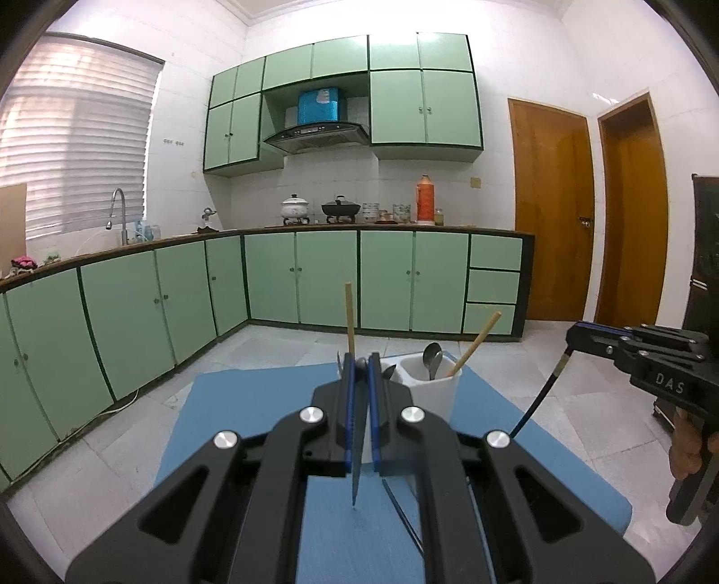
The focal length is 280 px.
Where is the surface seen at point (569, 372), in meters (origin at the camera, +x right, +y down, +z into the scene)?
(1.303, 0.476, 1.326)

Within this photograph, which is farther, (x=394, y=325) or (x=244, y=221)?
(x=244, y=221)

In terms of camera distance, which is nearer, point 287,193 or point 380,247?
point 380,247

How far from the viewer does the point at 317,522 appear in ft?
0.742

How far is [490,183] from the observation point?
2.029 meters

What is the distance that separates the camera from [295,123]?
87.24 inches

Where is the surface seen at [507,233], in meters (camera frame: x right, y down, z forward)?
(0.955, -0.411, 1.608)

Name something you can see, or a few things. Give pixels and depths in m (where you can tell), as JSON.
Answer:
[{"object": "blue-covered table", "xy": [243, 413], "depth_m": 0.408}, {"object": "thin dark chopstick", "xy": [355, 476]}, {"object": "white two-compartment holder", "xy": [437, 398], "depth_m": 0.316}]

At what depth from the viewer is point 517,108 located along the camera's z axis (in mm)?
1767

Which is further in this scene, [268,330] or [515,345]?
[268,330]

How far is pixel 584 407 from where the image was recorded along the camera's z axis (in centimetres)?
99.2

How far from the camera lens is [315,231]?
1.888 metres

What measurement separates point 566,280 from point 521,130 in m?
1.447

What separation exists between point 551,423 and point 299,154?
2.756m

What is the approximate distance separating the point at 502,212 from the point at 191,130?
284.9cm

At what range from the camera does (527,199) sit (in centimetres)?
199.1

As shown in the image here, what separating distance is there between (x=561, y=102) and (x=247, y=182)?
10.743ft

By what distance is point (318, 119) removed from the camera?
74.57 inches
